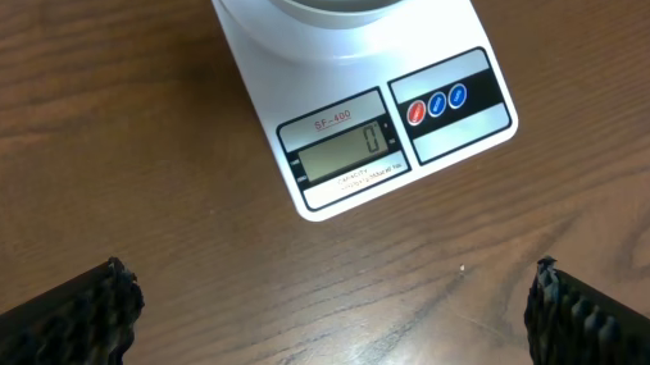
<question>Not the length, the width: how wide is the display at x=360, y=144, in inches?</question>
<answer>~0.7 in</answer>
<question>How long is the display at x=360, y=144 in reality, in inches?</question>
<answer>~2.0 in</answer>
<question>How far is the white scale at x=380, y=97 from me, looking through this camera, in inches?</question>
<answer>~9.9 in</answer>
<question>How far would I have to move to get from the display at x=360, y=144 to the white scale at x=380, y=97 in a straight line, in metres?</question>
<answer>~0.030 m</answer>
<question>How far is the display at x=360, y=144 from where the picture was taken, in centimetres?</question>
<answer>~25.0 cm</answer>
